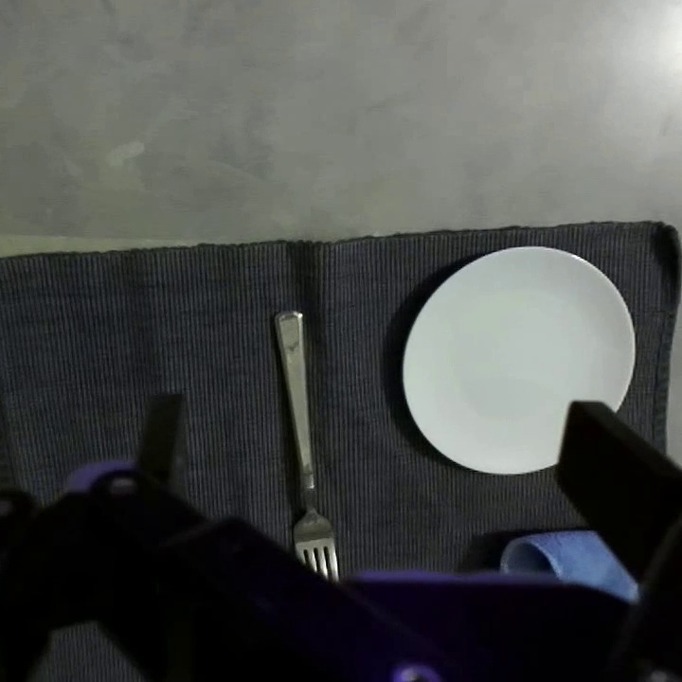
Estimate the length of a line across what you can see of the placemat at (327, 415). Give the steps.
Actual size ≈ 17.8 cm
Edge pixels: (318, 243), (334, 527)
Size in the image = √((334 - 318)² + (527 - 243)²) = 284 px
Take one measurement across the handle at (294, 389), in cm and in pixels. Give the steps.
Actual size ≈ 12.1 cm
Edge pixels: (288, 311), (303, 503)
Size in the image = √((303 - 288)² + (503 - 311)²) = 193 px
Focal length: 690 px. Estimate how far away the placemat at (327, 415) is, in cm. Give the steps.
Depth = focal length × actual size / size in the image = 690 × 17.8 / 284 = 43.2 cm
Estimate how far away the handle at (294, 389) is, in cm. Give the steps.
Depth = focal length × actual size / size in the image = 690 × 12.1 / 193 = 43.3 cm
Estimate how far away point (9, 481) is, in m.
0.426
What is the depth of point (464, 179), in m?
0.402
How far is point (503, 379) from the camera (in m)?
0.419
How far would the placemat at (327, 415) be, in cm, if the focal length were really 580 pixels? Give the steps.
Depth = focal length × actual size / size in the image = 580 × 17.8 / 284 = 36.4 cm
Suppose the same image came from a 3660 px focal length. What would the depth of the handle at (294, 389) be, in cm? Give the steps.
Depth = focal length × actual size / size in the image = 3660 × 12.1 / 193 = 229.5 cm
